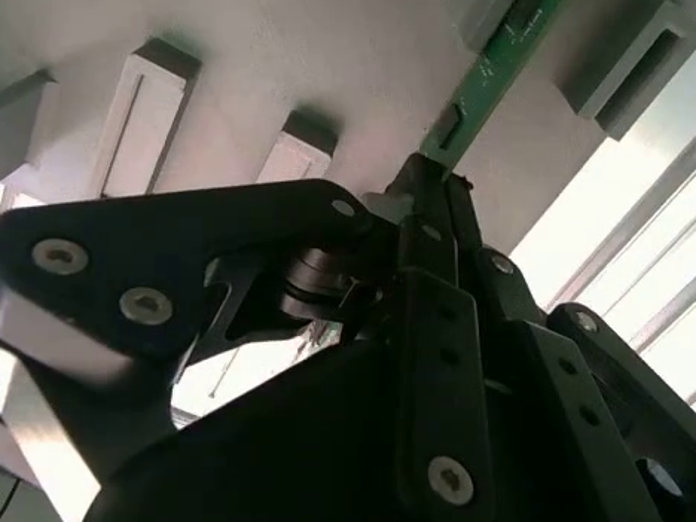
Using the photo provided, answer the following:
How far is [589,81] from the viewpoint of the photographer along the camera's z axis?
0.15 metres

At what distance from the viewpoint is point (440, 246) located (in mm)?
121

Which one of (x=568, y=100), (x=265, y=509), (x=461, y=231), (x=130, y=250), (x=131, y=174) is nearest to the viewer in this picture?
(x=265, y=509)

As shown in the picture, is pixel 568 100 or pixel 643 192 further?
pixel 643 192

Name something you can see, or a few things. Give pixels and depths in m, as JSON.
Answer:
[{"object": "slotted block", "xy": [490, 5], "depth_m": 0.143}, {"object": "grey tray", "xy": [290, 6], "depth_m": 0.165}]

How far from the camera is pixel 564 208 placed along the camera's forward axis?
20.1 cm

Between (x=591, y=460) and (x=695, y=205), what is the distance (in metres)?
0.16

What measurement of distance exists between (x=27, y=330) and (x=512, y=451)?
0.07 meters

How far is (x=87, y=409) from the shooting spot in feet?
0.24

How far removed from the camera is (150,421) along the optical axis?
76mm

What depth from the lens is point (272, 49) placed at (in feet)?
0.56

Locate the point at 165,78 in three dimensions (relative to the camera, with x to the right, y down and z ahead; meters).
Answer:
(-0.052, -0.053, 0.170)

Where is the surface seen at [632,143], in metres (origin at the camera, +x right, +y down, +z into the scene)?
(0.093, -0.038, 0.185)

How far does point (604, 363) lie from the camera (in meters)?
0.11

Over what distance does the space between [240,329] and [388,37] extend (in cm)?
10.1

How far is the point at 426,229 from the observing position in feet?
0.41

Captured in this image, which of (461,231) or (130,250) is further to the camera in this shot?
(461,231)

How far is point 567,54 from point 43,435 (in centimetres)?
15.7
